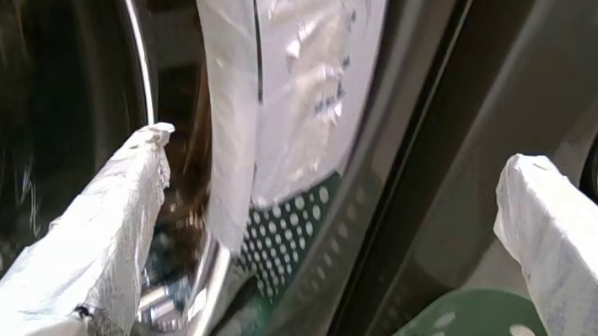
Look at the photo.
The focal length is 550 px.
For this image, determine the depth of the point at (543, 93). (Unit: cm) A rough figure will do.
30 centimetres
The point at (476, 192) closer than the point at (451, 306)?
yes
Depth to the point at (459, 315), please. (Unit: cm) A rough figure will do.
46 centimetres
I need the actual distance from the point at (459, 315) to the point at (483, 194), not the on-screen one. (Unit: cm) A rough figure will do.
15 centimetres
Compute the depth of the point at (483, 194) in camera coordinates. (Unit: cm) A rough figure will do.
36 centimetres
